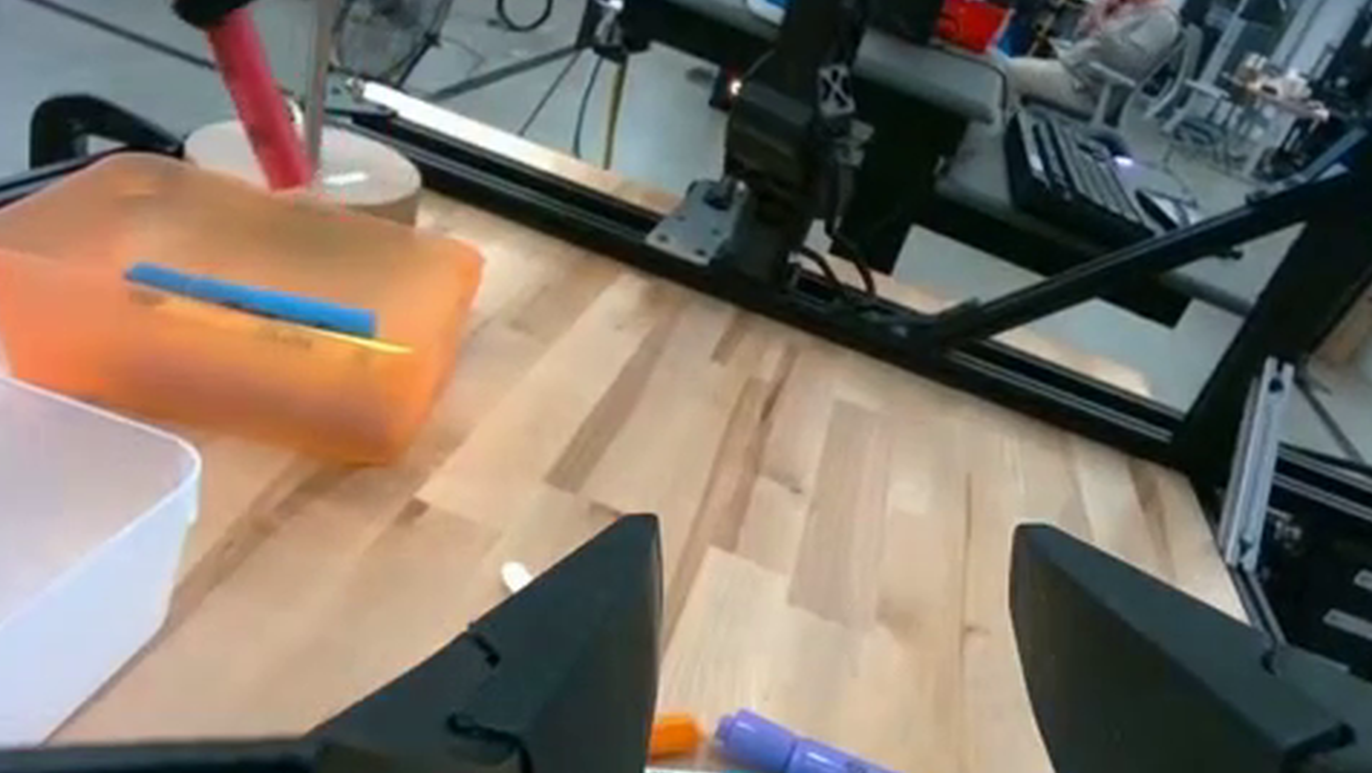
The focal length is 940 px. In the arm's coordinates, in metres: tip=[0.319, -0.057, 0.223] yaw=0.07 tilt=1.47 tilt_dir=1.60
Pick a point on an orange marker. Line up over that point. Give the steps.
Orange marker: at (681, 725)
Where the gripper would land: below the image
Error right in the image ≈ 0.033 m
Error up in the image ≈ 0.166 m
Image right, in the arm's axes = (cos(yaw), sin(yaw)) = (cos(0.07), sin(0.07)) = (0.998, 0.070)
Image up, in the arm's axes = (-sin(yaw), cos(yaw)) = (-0.070, 0.998)
Move = error right × image right + error up × image up = 0.033 × (0.998, 0.070) + 0.166 × (-0.070, 0.998) = (0.021, 0.168) m
Target = tip + move = (0.319, -0.057) + (0.021, 0.168) = (0.340, 0.111) m
Distance to move = √(0.021² + 0.168²) = 0.169 m
Lined up before the move (within 0.02 m)? 0.169 ≥ 0.02, so no
